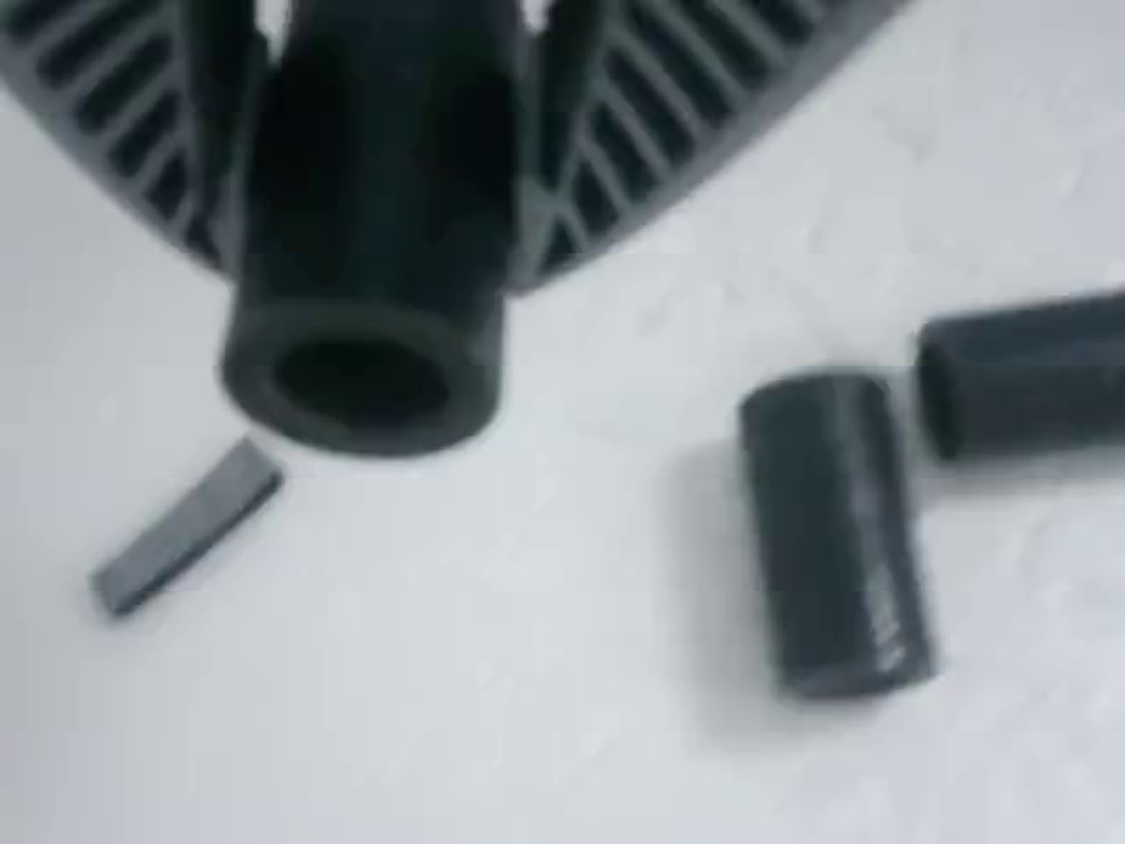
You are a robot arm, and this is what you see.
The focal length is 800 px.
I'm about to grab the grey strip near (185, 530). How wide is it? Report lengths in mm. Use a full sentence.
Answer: A gripper closing on the grey strip near (185, 530) needs an opening of about 14 millimeters.
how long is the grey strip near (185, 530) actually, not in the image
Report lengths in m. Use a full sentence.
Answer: The real-world length of the grey strip near (185, 530) comes to approximately 0.060 meters.
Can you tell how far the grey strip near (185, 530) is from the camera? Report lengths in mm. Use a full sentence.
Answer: The camera is separated from the grey strip near (185, 530) by 203 millimeters.
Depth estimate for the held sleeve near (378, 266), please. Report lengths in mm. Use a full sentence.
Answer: The distance between the lens and the held sleeve near (378, 266) is 104 millimeters.
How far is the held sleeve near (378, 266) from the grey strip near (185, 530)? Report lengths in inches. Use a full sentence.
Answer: The distance from the held sleeve near (378, 266) to the grey strip near (185, 530) is 5.1 inches.
